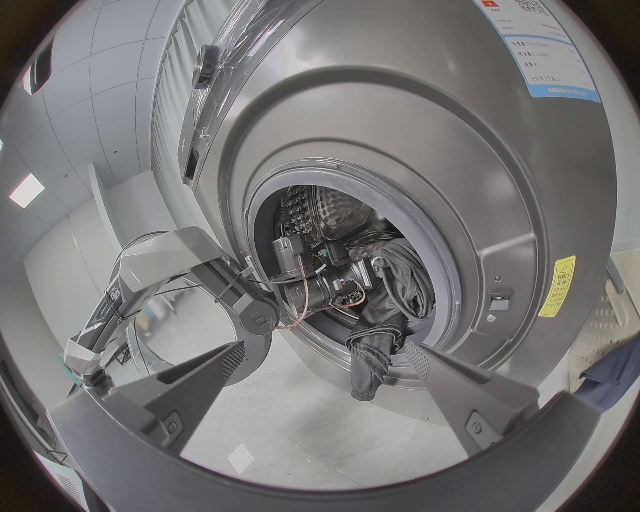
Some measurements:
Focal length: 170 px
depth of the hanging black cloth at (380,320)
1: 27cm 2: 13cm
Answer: 1
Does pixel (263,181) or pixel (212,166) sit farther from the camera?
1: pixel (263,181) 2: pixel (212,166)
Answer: 2
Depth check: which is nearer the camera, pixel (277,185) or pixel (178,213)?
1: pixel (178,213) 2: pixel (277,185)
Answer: 2
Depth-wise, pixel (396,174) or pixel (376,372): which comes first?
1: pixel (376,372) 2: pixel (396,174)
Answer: 2
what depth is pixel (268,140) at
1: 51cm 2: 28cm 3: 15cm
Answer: 3
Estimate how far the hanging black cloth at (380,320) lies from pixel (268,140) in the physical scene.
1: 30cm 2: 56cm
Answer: 1
